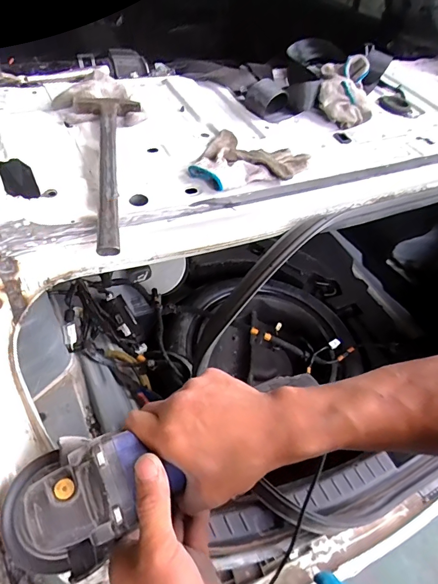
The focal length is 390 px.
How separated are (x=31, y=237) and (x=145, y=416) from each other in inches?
9.97

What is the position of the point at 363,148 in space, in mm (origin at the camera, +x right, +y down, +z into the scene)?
(261, -261, 710)

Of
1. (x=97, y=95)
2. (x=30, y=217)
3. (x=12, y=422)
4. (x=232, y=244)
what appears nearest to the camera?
(x=12, y=422)

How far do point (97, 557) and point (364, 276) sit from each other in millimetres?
1227

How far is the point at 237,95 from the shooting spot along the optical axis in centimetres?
75.7

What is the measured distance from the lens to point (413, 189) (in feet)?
2.179

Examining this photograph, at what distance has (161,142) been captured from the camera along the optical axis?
596mm

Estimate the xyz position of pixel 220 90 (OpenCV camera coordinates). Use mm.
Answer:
(2, -387, 752)

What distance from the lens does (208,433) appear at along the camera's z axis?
0.957ft

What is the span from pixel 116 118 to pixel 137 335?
64.0 centimetres

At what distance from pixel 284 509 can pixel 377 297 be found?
34.01 inches

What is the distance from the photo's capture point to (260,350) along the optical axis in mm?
1122

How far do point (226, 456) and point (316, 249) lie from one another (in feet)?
3.720

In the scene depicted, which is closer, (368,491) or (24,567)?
(24,567)

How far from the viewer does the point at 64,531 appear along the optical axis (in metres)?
0.286

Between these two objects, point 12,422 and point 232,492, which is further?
point 12,422

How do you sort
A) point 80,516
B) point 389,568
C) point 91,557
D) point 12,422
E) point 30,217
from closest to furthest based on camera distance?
point 80,516 → point 91,557 → point 12,422 → point 30,217 → point 389,568

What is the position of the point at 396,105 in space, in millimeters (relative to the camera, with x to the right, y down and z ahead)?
(389, -409, 858)

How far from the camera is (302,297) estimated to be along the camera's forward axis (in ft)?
3.987

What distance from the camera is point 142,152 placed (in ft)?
1.877

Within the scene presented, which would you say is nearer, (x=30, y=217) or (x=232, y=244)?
(x=30, y=217)

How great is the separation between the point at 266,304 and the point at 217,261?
21.7cm

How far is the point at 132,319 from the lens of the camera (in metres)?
1.113
